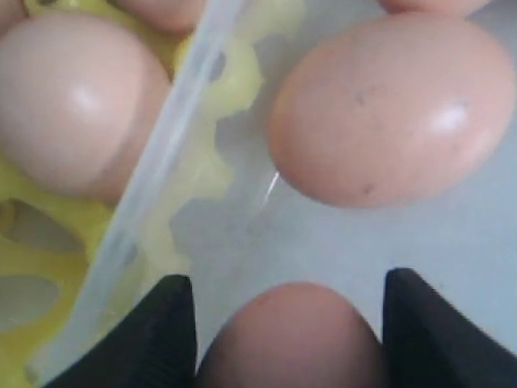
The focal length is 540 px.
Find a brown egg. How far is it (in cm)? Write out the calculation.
Pixel: (76, 89)
Endpoints: (33, 177), (105, 20)
Apparent size = √((105 − 33)² + (177 − 20)²) = 173 px
Physical size ≈ 3.8 cm
Depth = focal length × physical size / apparent size = 540 × 3.8 / 173 = 11.9 cm
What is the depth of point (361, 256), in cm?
15.3
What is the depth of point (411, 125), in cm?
10.9
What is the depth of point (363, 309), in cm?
15.2
